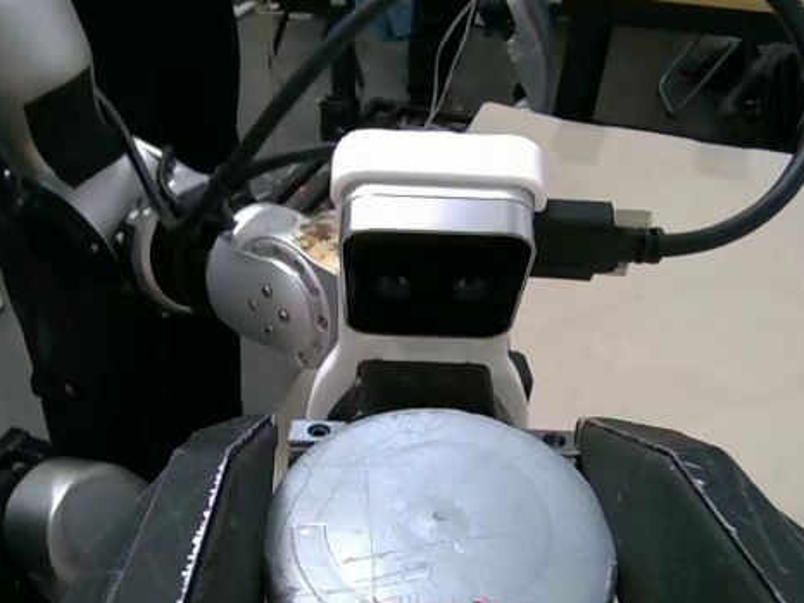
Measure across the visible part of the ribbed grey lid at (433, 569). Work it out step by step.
Physical size: about 4.1 cm
Edges: (265, 554), (612, 586)
Size in the image = sqrt((612 - 265)^2 + (586 - 554)^2) = 348 px
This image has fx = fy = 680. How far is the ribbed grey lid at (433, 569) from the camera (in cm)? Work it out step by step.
Depth = focal length * physical size / size in the image = 680 * 4.1 / 348 = 8.0 cm
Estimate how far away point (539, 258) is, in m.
0.163
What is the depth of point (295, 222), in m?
0.289
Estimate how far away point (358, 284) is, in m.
0.151
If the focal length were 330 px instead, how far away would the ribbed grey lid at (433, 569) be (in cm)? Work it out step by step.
Depth = focal length * physical size / size in the image = 330 * 4.1 / 348 = 3.9 cm
